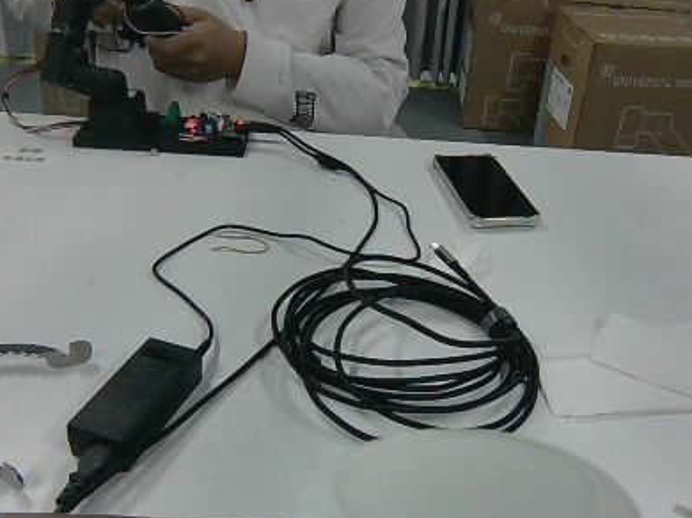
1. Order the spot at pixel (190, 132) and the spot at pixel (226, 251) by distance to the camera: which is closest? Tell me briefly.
the spot at pixel (226, 251)
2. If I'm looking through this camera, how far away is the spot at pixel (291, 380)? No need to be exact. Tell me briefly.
The depth is 26 inches.
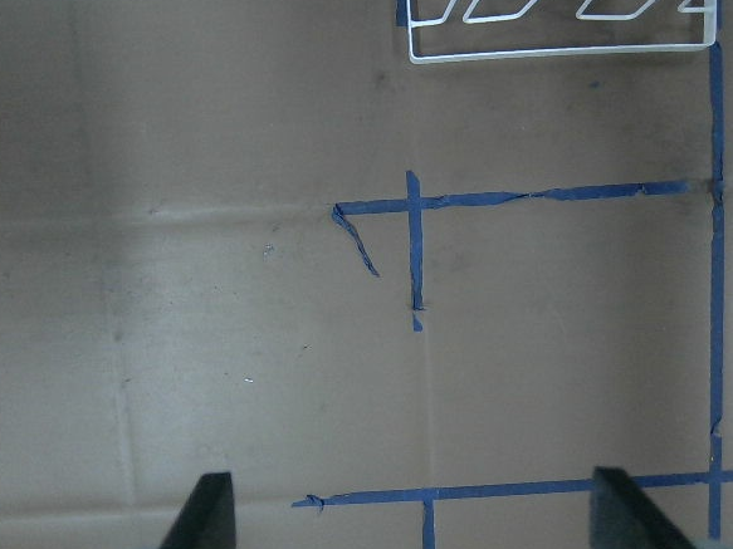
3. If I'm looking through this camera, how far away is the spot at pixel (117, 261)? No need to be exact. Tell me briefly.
The depth is 18 inches.
